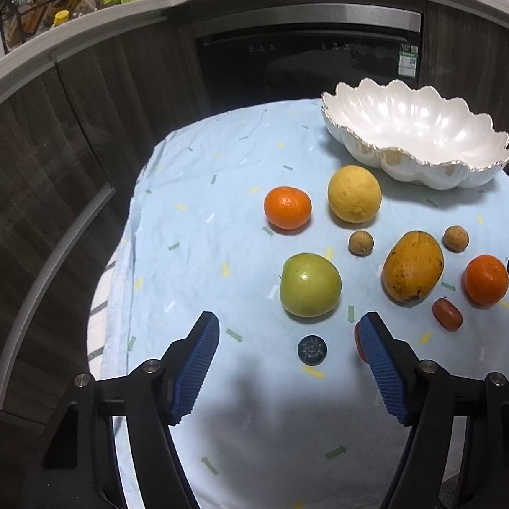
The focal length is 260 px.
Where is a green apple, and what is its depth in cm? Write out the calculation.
Location: (311, 281)
Endpoints: (307, 317), (315, 253)
Span in pixels = √((315 - 307)² + (317 - 253)²) = 64 px
True span ≈ 4.6 cm
Distance = focal length × true span / span in pixels = 260 × 4.6 / 64 = 18.7 cm
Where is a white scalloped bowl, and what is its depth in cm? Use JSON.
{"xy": [422, 137], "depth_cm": 35.0}
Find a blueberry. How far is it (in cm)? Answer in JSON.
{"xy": [311, 349], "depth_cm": 17.2}
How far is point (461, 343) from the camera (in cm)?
16.6
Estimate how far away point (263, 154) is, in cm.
35.0
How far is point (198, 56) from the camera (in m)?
0.551
